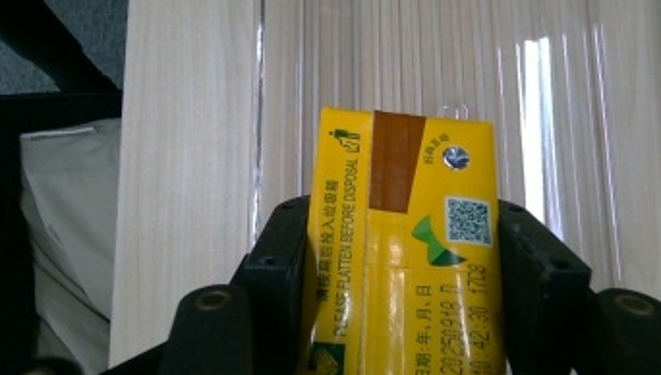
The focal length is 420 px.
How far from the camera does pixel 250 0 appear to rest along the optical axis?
22.4cm

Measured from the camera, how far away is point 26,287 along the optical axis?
29.2 cm

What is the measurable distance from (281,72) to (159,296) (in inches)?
4.90

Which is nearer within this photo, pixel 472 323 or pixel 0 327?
pixel 472 323

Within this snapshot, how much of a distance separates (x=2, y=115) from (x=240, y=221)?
35.0cm

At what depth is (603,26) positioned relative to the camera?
0.208 m

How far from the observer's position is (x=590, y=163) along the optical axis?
0.645ft

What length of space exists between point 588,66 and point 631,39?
2.7 cm

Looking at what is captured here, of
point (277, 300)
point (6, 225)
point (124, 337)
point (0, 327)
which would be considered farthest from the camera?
point (6, 225)

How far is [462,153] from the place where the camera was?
0.078 m

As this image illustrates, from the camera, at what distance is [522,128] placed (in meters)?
0.202

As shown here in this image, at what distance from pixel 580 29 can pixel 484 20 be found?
0.049m

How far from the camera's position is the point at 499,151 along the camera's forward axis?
20.1 cm

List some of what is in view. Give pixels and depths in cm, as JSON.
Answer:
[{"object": "bag", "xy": [66, 227], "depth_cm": 30.3}, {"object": "ribbed tray floor", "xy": [574, 111], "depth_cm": 20.2}, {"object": "carton", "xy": [401, 263], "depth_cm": 7.1}]

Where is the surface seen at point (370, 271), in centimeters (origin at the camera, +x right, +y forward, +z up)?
(0.7, 7.2, -1.4)

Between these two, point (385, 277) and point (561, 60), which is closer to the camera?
point (385, 277)

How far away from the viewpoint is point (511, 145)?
0.201 metres

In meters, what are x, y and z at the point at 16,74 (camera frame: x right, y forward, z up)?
(-0.691, 0.970, 0.249)
